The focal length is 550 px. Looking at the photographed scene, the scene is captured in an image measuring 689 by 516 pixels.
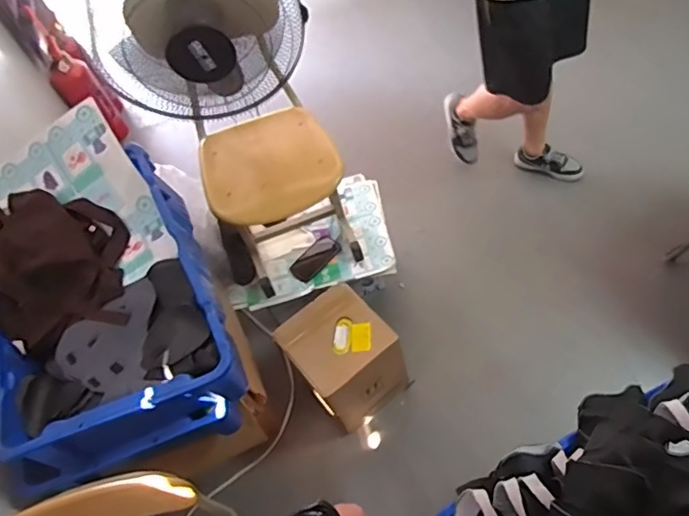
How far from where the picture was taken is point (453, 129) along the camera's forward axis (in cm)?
204.4

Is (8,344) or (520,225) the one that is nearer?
(8,344)

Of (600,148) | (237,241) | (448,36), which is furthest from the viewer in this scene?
(448,36)

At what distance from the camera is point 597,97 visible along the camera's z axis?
1.991 metres

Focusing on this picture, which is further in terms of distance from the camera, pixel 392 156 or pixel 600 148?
pixel 392 156

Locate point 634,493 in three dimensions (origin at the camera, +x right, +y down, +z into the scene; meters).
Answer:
(0.454, 0.369, 0.772)

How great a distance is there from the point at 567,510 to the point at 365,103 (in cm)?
212.0

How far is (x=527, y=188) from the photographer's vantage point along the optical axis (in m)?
2.176

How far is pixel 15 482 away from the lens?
1130 mm

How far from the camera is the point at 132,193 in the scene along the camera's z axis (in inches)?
54.54

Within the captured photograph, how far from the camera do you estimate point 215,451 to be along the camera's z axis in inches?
56.59

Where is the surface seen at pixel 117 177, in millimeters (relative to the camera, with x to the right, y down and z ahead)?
(-516, -183, 1395)

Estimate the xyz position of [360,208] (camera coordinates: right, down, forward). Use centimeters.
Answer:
(6.7, -16.3, 184.1)

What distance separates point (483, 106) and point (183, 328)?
1177 mm

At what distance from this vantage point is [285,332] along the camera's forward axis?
150.2cm

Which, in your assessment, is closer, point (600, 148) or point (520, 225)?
point (600, 148)

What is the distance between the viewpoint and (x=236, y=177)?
5.146 feet

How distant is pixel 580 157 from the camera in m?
2.045

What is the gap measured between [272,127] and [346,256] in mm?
445

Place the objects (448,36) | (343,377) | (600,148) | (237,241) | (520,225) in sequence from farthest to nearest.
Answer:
(448,36)
(520,225)
(600,148)
(237,241)
(343,377)

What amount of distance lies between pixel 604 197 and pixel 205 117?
4.718ft

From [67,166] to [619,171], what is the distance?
5.790 feet

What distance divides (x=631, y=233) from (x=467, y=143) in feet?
2.322
